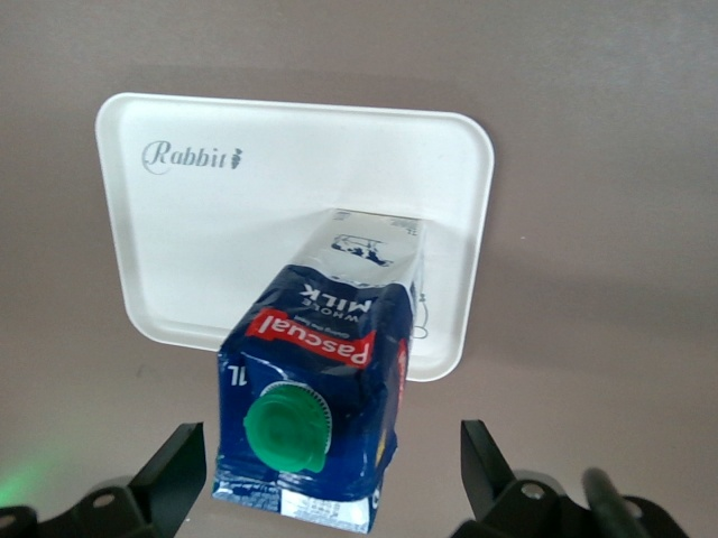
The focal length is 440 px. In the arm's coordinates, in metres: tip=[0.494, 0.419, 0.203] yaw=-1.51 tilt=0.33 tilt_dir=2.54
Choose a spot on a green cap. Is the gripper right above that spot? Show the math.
Green cap: at (287, 425)
Where the gripper would land: (333, 428)
Error right in the picture ≈ -0.017 m
Error up in the picture ≈ 0.003 m
Picture right, in the arm's axes = (cos(yaw), sin(yaw)) = (cos(-1.51), sin(-1.51)) = (0.061, -0.998)
Picture up, in the arm's axes = (-sin(yaw), cos(yaw)) = (0.998, 0.061)
Move = error right · picture right + error up · picture up = -0.017 · (0.061, -0.998) + 0.003 · (0.998, 0.061) = (0.002, 0.017) m
New position = tip + move = (0.494, 0.419) + (0.002, 0.017) = (0.496, 0.436) m
Distance to move = √(0.002² + 0.017²) = 0.017 m
Lined up (within 0.02 m)? 0.017 < 0.02, so yes
